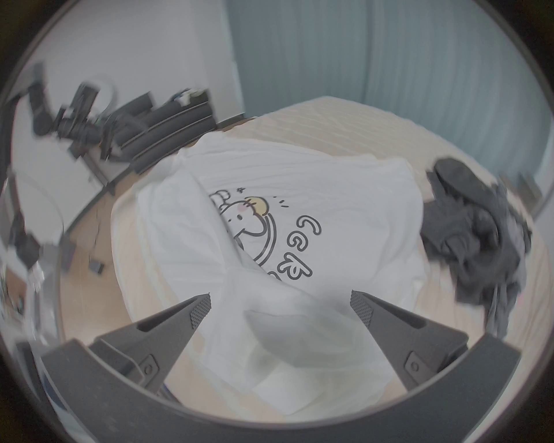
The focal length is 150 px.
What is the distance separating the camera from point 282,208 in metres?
0.249

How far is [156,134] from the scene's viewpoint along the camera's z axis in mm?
1166

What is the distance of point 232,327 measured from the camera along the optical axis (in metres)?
0.141

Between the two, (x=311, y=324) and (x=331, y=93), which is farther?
(x=331, y=93)

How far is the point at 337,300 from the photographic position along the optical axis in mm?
164

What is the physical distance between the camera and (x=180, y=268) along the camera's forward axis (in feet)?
0.603

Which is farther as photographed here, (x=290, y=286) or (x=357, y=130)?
(x=357, y=130)

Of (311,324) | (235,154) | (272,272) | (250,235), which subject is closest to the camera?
(311,324)

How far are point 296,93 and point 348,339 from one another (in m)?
1.887

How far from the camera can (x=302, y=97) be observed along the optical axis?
128.0 cm

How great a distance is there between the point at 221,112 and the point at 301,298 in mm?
2249

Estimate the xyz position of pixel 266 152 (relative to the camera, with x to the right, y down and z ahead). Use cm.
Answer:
(-2.7, -18.6, 37.6)

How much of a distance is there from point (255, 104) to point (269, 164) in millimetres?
1973

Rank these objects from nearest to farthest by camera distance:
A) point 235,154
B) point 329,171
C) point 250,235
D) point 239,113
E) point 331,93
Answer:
point 250,235 → point 329,171 → point 235,154 → point 331,93 → point 239,113

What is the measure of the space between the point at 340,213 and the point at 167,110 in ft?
6.311

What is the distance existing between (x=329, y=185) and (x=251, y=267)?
0.210 metres

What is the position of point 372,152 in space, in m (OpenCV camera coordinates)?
(0.281, -0.203, 0.368)

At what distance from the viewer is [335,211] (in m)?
0.239

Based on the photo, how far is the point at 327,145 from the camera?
39.6 centimetres

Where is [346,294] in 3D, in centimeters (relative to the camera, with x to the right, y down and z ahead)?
(8.7, 9.2, 16.7)

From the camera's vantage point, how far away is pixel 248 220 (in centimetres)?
24.2

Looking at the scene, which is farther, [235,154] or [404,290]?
[235,154]

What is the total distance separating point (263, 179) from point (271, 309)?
242mm
